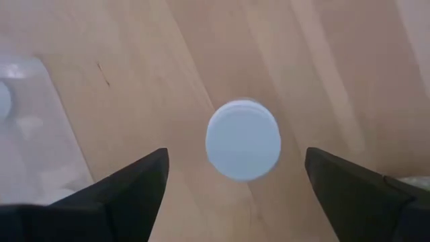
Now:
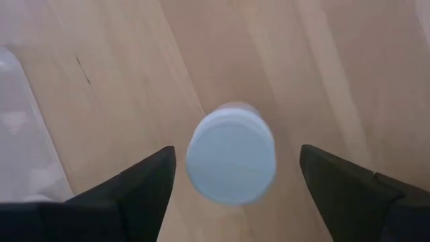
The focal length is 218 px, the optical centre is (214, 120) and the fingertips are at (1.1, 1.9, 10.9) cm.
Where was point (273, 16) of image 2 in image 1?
[272, 19]
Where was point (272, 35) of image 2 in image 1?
[272, 36]
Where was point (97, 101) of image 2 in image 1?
[115, 100]
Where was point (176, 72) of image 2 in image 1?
[187, 72]
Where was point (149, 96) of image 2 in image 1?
[163, 94]
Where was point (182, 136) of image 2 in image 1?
[195, 130]
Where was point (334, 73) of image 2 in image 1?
[329, 70]
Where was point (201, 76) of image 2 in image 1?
[210, 76]
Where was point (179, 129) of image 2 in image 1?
[191, 123]
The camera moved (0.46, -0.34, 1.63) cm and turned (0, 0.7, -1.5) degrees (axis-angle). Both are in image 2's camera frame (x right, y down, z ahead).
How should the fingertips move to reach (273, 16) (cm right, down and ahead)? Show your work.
Same point in image 1: (272, 19)
Lens distortion: small
Corrected for the turn = (272, 19) rotated by (0, -0.7, 1.5) degrees = (272, 21)
Parallax in y = 21 - 16 = 5 px, too small to triangulate
Depth ≈ 13.4 cm
Right of the camera = (x - centre x) · depth / focal length = (273 - 214) · 13.4 / 218 = 3.6 cm
Down from the camera = (y - centre y) · depth / focal length = (16 - 120) · 13.4 / 218 = -6.4 cm
Offset = (right, down, depth) - fingertips = (3.6, -6.4, 13.4) - (1.1, 1.9, 10.9) = (2.5, -8.3, 2.5) cm
Between the fingers? no
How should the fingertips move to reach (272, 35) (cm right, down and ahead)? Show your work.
Same point in image 1: (272, 36)
Lens distortion: small
Corrected for the turn = (272, 36) rotated by (0, -0.7, 1.5) degrees = (271, 38)
Parallax in y = 38 - 35 = 3 px, too small to triangulate
Depth ≈ 13.6 cm
Right of the camera = (x - centre x) · depth / focal length = (272 - 214) · 13.6 / 218 = 3.6 cm
Down from the camera = (y - centre y) · depth / focal length = (35 - 120) · 13.6 / 218 = -5.3 cm
Offset = (right, down, depth) - fingertips = (3.6, -5.3, 13.6) - (1.1, 1.9, 10.9) = (2.5, -7.2, 2.7) cm
Between the fingers? no
